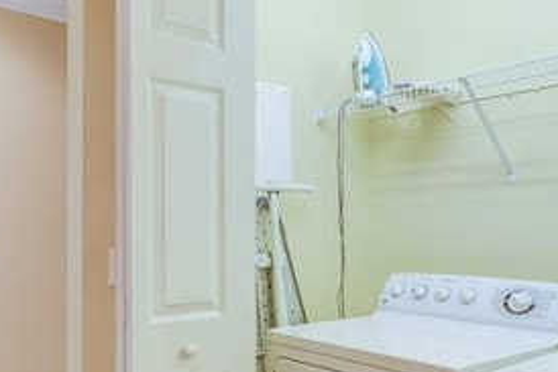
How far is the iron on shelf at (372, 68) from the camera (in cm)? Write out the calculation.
Opposite edges: (364, 33), (379, 103)
Real size ≈ 27.8 cm
Size in pixels = √((379 − 364)² + (103 − 33)²) = 72 px
Focal length ≈ 580 px
Distance = focal length × real size ÷ size in pixels = 580 × 27.8 ÷ 72 = 223.9 cm
